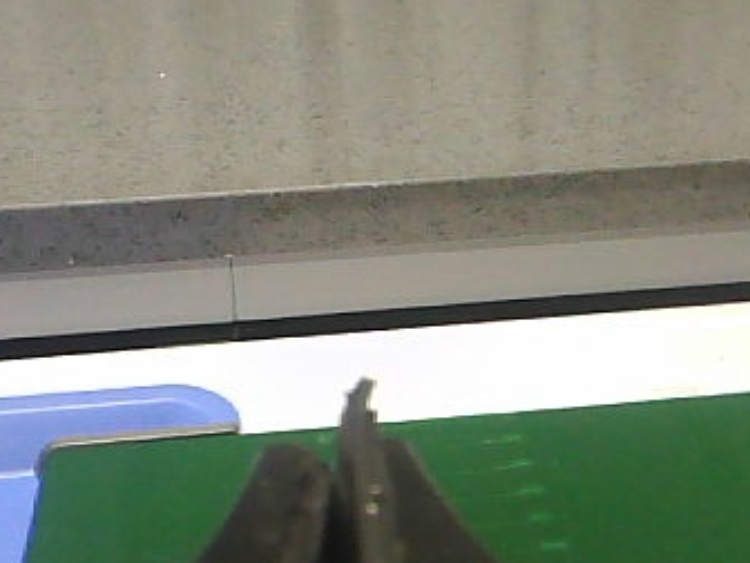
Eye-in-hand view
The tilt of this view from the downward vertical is 59 degrees.
